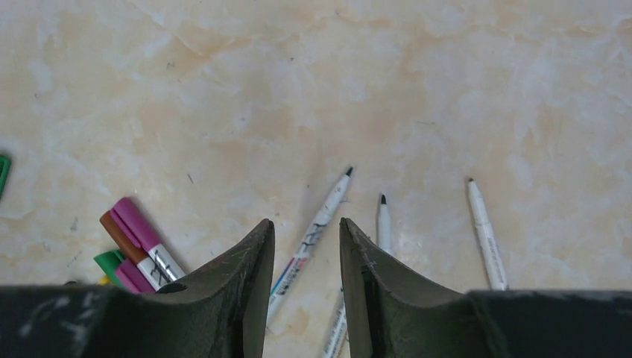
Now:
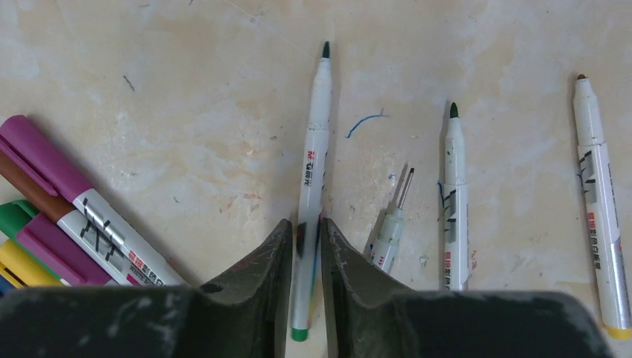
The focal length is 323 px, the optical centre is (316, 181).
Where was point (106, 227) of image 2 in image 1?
[167, 269]
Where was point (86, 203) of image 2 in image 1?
[156, 253]
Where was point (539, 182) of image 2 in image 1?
[456, 247]
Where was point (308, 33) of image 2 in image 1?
[300, 151]
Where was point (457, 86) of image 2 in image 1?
[394, 183]
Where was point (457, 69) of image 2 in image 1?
[394, 173]
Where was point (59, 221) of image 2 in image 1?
[138, 264]
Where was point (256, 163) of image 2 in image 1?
hidden
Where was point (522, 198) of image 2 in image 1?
[445, 258]
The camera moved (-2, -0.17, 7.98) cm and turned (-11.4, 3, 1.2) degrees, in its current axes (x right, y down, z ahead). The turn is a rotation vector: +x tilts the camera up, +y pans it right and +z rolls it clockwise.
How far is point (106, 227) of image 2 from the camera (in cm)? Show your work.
In image 1: (167, 269)
Lens distortion: small
With the camera's turn undone = (167, 269) rotated by (11.4, -3, -1.2) degrees = (153, 207)
Parallax in x = 153 - 106 = 47 px
Pixels from centre = 153 - 316 = -163 px
Depth = (focal length · move right - pixels from centre · move ahead) / parallax = (323 · (-2) - (-163) · 7.98) / 47 = (-646 - (-1300.74)) / 47 = 654.74 / 47 = 13.9 cm
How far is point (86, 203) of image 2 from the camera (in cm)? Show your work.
In image 1: (156, 253)
Lens distortion: small
With the camera's turn undone = (156, 253) rotated by (11.4, -3, -1.2) degrees = (140, 192)
Parallax in x = 140 - 86 = 54 px
Pixels from centre = 140 - 316 = -176 px
Depth = (focal length · move right - pixels from centre · move ahead) / parallax = (323 · (-2) - (-176) · 7.98) / 54 = (-646 - (-1404.48)) / 54 = 758.48 / 54 = 14.0 cm
